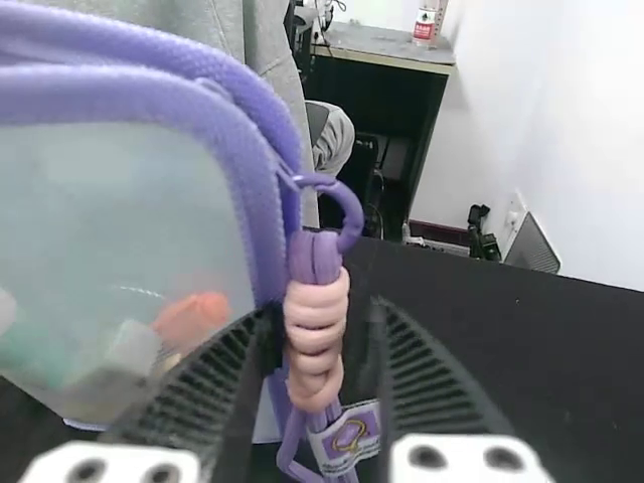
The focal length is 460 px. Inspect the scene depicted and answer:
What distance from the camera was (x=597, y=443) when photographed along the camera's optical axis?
0.812 ft

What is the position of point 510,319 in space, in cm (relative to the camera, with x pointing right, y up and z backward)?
(13.6, -5.7, -32.0)

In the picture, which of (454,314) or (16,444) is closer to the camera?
(16,444)

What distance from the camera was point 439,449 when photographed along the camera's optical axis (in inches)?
3.08

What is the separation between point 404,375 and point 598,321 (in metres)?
0.299

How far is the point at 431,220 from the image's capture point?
5.816 ft

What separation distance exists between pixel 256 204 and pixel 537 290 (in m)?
0.303

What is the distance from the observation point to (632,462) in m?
0.239

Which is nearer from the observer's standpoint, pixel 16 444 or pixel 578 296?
pixel 16 444

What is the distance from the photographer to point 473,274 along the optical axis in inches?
14.15

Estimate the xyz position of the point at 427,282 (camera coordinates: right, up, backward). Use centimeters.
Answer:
(8.4, -3.3, -34.4)

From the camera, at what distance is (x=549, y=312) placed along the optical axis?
0.331 meters

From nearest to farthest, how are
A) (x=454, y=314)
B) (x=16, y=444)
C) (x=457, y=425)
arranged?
(x=457, y=425) < (x=16, y=444) < (x=454, y=314)

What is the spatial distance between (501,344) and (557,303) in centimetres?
7.4

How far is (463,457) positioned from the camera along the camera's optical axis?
0.078 meters

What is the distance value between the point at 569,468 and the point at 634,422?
0.060 metres

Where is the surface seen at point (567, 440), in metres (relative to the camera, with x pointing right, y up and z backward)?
(0.136, -0.110, -0.248)

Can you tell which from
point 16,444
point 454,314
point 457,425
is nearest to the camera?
point 457,425

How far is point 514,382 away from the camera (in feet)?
0.905

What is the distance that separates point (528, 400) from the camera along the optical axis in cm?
26.6

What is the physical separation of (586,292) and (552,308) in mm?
43

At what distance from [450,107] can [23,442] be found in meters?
1.547
